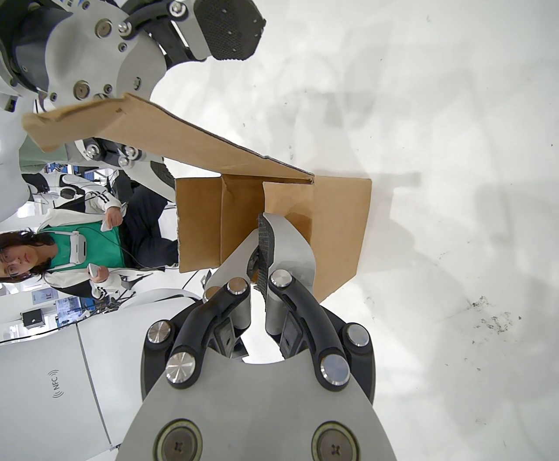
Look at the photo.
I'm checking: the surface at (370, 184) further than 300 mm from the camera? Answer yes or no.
no

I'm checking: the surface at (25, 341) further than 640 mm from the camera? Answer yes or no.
no

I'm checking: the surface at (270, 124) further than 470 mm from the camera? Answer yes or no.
no

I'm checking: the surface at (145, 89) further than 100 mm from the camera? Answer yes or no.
yes

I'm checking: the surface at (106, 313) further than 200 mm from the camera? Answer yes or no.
yes

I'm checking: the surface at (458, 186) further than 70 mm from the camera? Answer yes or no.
yes

